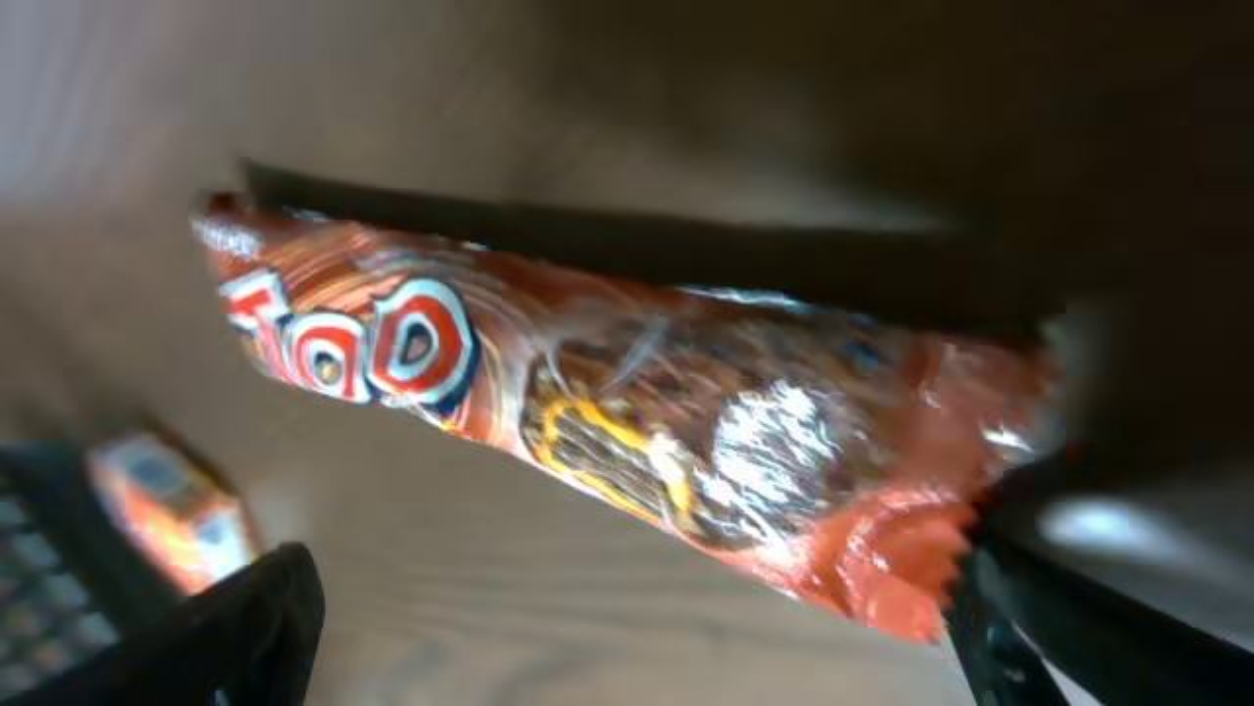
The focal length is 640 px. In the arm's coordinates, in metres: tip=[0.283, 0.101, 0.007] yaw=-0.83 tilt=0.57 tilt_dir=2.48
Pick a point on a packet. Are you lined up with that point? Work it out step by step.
Packet: at (798, 432)
Where the gripper would land: (694, 490)
Error right in the image ≈ 0.020 m
Error up in the image ≈ 0.029 m
Image right, in the arm's axes = (cos(yaw), sin(yaw)) = (cos(-0.83), sin(-0.83)) = (0.675, -0.738)
Image up, in the arm's axes = (-sin(yaw), cos(yaw)) = (0.738, 0.675)
Move = error right × image right + error up × image up = 0.020 × (0.675, -0.738) + 0.029 × (0.738, 0.675) = (0.035, 0.005) m
Goal = tip + move = (0.283, 0.101) + (0.035, 0.005) = (0.318, 0.106) m
Length of the move = √(0.035² + 0.005²) = 0.035 m
Lined up (within 0.02 m)? 0.035 ≥ 0.02, so no
